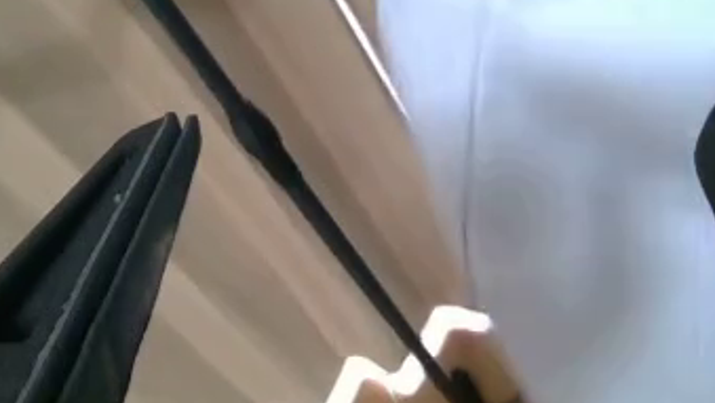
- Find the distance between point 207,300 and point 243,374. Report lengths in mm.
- Somewhere around 197mm.
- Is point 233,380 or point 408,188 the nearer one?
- Point 408,188 is closer to the camera.
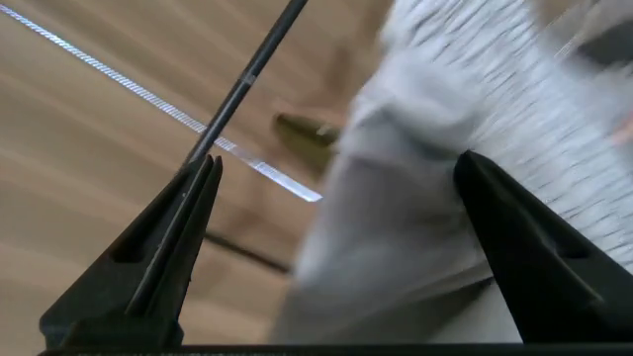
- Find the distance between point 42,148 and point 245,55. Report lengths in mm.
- Somewhere around 418mm.
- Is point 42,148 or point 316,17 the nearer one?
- Point 42,148 is closer to the camera.
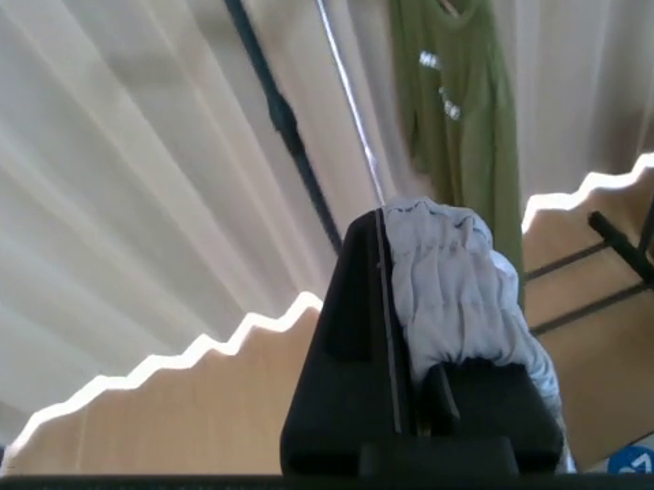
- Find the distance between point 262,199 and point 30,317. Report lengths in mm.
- Somewhere around 631mm.
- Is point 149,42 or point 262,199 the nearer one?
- Point 149,42 is closer to the camera.
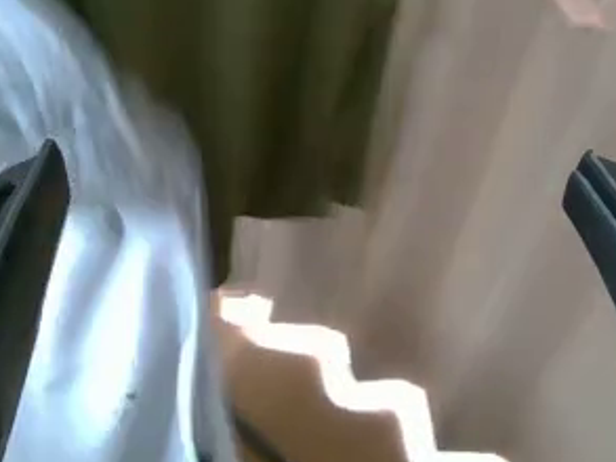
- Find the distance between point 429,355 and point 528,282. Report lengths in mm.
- Somewhere around 227mm.
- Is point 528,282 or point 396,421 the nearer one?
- Point 528,282 is closer to the camera.
